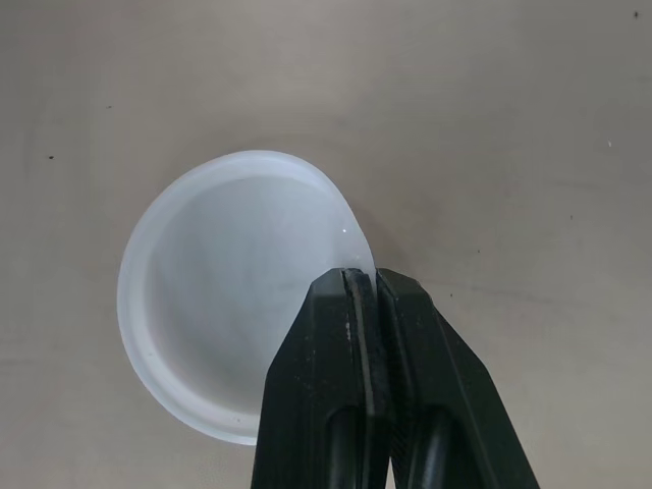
Checking: how far is the surface at 218,32 from my camera right now?
(A) 45 cm
(B) 22 cm
(C) 5 cm
(D) 11 cm
(D)
Where along the depth axis is the surface at 139,274, counting from the camera?
(A) 10 cm
(B) 32 cm
(C) 57 cm
(D) 18 cm
(A)
Compute the depth of the surface at 42,258 in camera coordinates.
(A) 26 cm
(B) 17 cm
(C) 7 cm
(D) 11 cm
(D)
